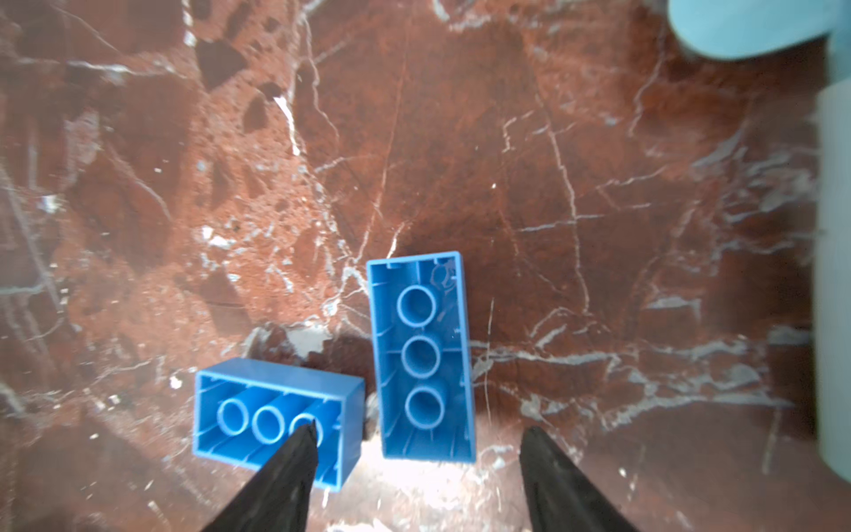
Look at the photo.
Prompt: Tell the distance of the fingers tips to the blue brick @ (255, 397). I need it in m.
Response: 0.067

